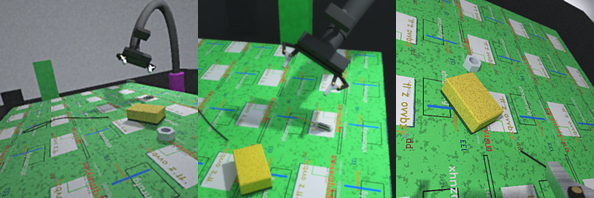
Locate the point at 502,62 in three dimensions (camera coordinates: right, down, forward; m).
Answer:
(0.020, -0.092, 0.481)

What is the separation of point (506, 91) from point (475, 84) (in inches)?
4.19

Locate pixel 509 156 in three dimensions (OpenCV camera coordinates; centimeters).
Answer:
(2.4, 9.3, 31.5)

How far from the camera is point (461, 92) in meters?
0.298

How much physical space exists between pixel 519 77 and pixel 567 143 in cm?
18.4

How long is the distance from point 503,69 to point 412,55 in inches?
8.16

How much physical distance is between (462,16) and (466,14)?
0.081 ft

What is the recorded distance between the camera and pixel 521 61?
20.82 inches

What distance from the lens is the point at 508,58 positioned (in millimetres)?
505

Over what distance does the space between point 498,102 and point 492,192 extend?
0.169m

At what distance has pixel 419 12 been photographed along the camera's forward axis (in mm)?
435

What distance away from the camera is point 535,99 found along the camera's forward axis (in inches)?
17.75

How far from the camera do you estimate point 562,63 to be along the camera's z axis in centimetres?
66.0

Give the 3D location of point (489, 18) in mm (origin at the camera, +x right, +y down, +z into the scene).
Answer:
(-17, -250, 599)

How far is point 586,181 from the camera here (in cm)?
36.8

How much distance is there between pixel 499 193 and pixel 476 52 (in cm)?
30.5

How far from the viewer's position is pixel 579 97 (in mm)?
568

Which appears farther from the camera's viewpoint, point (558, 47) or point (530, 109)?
point (558, 47)

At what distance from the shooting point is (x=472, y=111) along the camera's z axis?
286mm

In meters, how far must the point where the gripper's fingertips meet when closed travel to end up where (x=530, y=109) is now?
0.312

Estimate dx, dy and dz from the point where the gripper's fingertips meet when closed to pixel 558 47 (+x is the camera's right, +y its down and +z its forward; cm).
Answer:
(25.2, -23.7, 61.1)
